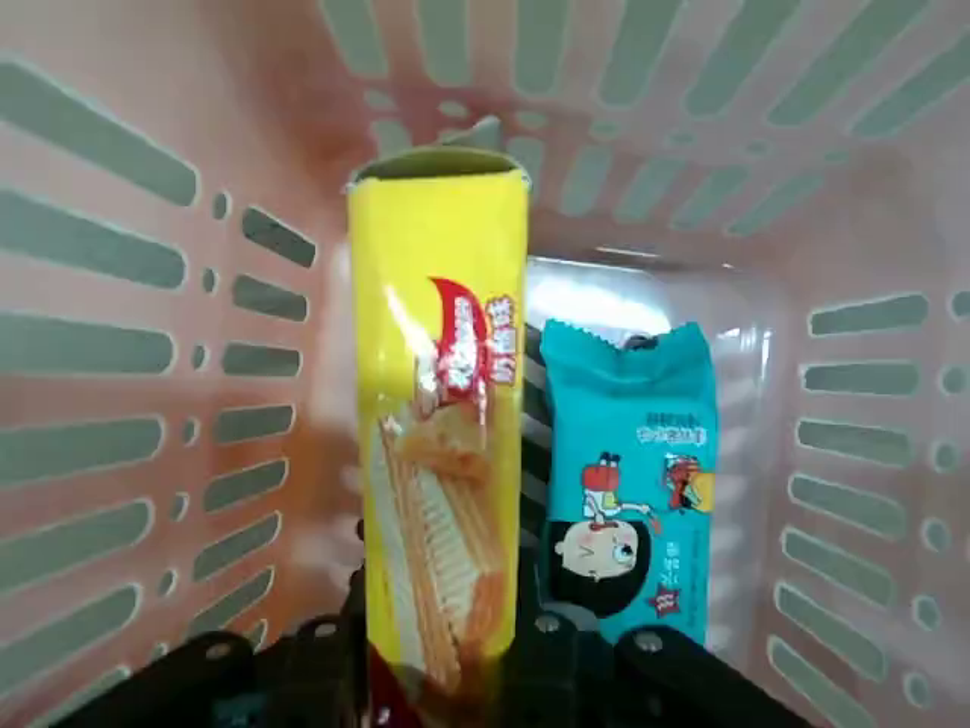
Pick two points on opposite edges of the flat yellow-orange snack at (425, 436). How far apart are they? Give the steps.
True size ≈ 2.7 cm
Edges: (358, 436), (520, 436)
Apparent size = 520 − 358 = 162 px
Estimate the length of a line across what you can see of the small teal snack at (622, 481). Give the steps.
True size ≈ 4.6 cm
Edges: (551, 481), (715, 482)
Apparent size = √((715 − 551)² + (482 − 481)²) = 164 px
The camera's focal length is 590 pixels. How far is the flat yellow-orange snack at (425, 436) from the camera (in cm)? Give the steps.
Distance = focal length × true size / apparent size = 590 × 2.7 / 162 = 9.8 cm
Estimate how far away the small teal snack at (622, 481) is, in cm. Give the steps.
Distance = focal length × true size / apparent size = 590 × 4.6 / 164 = 16.5 cm
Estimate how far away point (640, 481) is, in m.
0.162
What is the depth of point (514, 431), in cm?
9.6
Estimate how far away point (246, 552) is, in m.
0.162
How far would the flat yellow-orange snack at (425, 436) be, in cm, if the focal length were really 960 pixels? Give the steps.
Distance = focal length × true size / apparent size = 960 × 2.7 / 162 = 16.0 cm
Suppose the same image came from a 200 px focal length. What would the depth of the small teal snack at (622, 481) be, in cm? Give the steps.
Distance = focal length × true size / apparent size = 200 × 4.6 / 164 = 5.6 cm
